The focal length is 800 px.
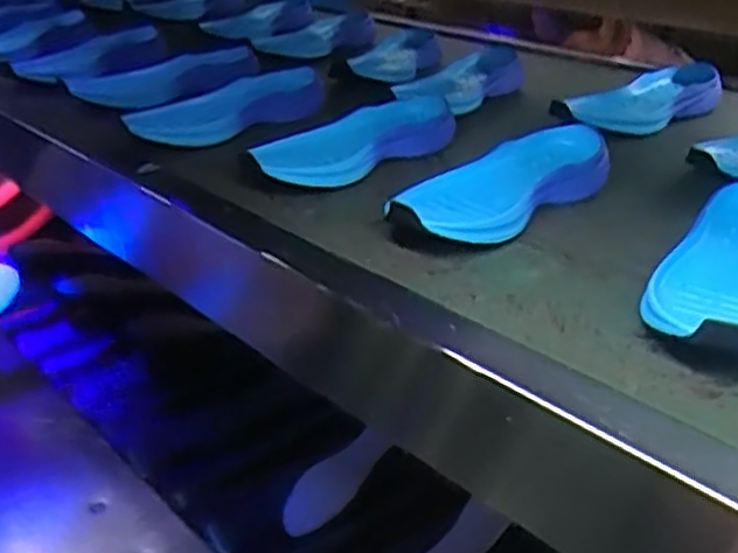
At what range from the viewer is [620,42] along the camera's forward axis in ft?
5.520

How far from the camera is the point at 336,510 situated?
3.321 feet

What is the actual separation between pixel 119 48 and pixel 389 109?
22.05 inches

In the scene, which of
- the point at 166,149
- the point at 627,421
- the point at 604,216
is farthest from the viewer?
the point at 166,149

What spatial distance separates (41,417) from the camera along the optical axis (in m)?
1.137

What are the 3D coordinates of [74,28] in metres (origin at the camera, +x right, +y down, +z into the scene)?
(-0.489, -0.412, 1.343)

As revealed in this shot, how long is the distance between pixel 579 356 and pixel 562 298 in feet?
0.221

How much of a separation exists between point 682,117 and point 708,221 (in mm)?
402

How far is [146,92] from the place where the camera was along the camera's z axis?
39.58 inches

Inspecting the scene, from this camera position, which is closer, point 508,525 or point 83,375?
point 508,525

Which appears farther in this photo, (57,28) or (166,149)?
(57,28)

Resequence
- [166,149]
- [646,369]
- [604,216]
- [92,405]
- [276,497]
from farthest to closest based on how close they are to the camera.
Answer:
[92,405] > [276,497] > [166,149] > [604,216] > [646,369]

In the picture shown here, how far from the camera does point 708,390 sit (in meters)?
0.452

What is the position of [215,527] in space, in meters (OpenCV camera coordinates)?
(-0.193, 0.317, 1.015)

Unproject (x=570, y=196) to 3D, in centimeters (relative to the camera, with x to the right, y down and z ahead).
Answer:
(17.5, -7.0, 69.3)

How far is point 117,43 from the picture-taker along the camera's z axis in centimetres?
122.1

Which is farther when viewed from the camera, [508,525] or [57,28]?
[57,28]

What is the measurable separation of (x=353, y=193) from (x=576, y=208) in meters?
0.206

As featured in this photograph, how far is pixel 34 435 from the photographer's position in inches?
43.71

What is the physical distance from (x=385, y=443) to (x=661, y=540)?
0.349 metres

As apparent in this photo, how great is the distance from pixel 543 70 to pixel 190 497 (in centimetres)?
79.5

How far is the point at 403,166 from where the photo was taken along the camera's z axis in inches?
31.48

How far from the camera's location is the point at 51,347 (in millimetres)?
1390
